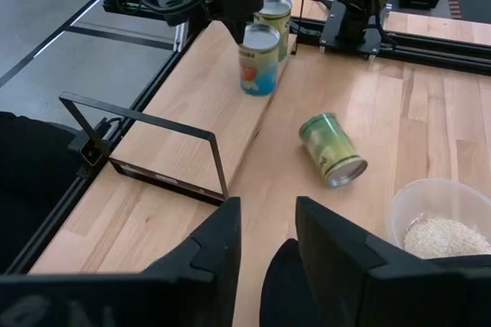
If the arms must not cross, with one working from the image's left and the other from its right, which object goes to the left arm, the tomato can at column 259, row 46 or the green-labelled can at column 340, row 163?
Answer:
The tomato can.
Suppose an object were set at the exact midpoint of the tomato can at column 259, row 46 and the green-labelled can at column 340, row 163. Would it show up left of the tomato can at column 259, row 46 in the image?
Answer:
No.
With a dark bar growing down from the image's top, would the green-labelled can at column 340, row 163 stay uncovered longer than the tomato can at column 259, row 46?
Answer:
Yes.
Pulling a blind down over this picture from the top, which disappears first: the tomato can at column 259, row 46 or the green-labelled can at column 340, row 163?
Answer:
The tomato can.
